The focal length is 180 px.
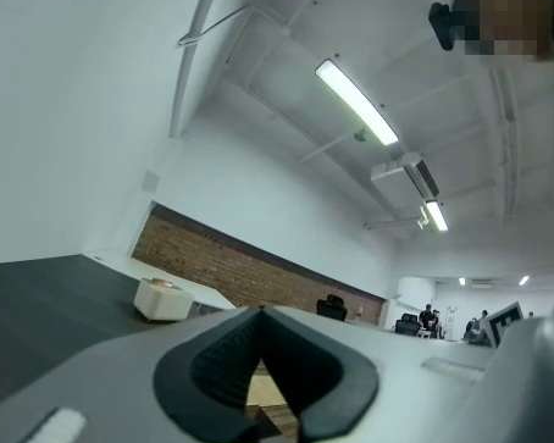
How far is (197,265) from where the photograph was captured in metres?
1.970

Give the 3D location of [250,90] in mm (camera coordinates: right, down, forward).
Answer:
(-295, -1606, 1952)

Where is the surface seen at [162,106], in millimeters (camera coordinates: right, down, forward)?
(-799, -826, 1034)

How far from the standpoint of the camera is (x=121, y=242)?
4.508 feet

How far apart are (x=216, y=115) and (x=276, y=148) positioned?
978mm

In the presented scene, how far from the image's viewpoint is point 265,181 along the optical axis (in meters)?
2.470

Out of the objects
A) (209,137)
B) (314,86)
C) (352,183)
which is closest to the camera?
(314,86)

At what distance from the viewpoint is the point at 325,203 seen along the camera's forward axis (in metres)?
3.070

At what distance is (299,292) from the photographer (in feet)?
8.890

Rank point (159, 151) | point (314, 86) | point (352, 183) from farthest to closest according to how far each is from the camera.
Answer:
point (352, 183) > point (314, 86) > point (159, 151)

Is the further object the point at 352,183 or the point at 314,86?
the point at 352,183

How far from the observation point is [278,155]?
2654 mm

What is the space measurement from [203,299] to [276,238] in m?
1.382

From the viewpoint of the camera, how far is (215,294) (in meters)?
1.604

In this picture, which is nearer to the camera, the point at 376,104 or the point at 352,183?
the point at 376,104

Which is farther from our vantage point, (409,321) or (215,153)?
(409,321)

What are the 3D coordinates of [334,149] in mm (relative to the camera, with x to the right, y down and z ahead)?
(907, -1108, 2695)

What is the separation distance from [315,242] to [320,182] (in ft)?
3.354

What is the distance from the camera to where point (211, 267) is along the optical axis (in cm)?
206.2

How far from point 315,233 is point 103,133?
8.983 feet

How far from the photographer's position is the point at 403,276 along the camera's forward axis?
3994mm

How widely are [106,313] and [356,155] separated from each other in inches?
124.52

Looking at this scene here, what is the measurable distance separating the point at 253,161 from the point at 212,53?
4.658ft
